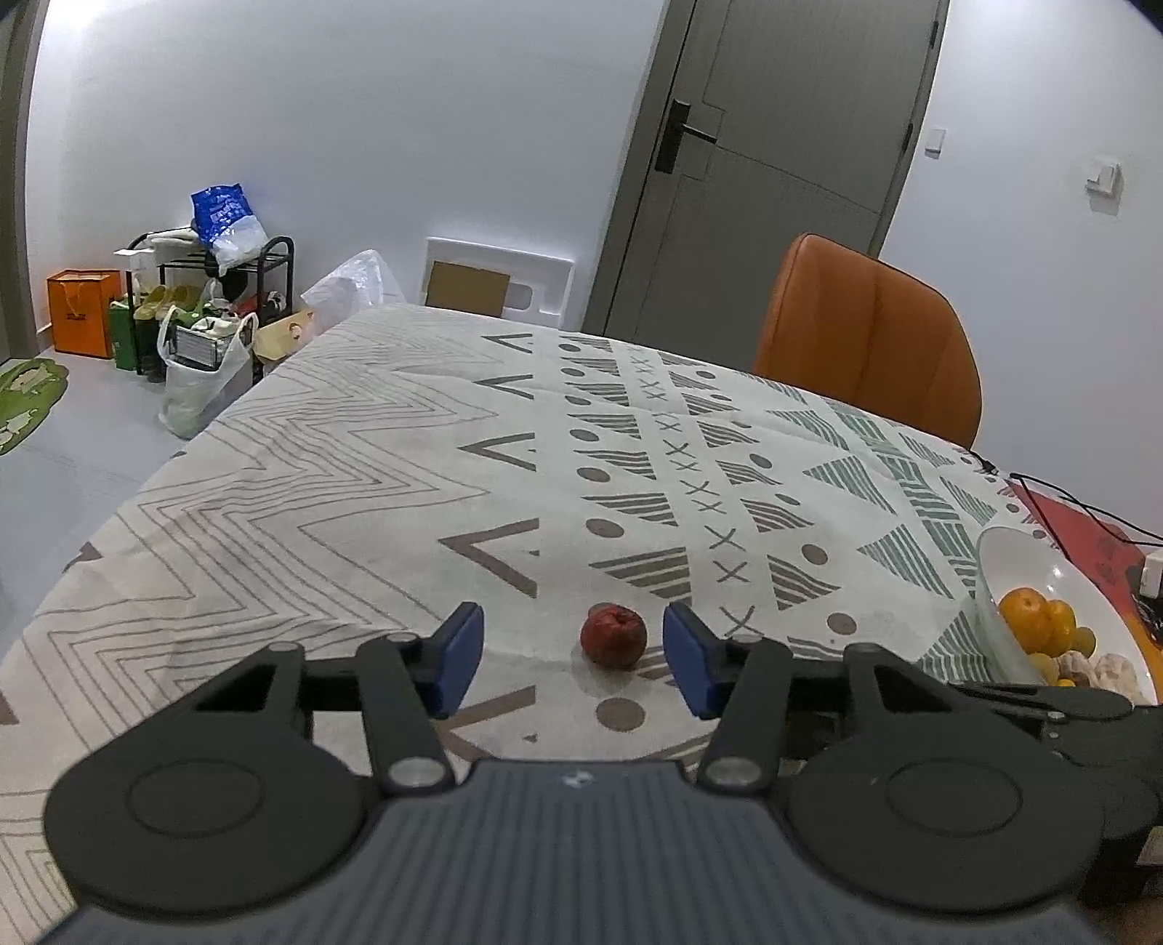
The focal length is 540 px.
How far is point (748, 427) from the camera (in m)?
0.400
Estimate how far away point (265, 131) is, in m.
1.255
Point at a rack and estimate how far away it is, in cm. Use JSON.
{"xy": [276, 257], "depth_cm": 143.6}
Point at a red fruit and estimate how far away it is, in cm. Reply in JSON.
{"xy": [611, 631], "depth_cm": 19.6}
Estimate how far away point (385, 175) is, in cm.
139.5
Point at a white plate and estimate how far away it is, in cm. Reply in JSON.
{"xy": [1011, 559], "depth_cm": 29.6}
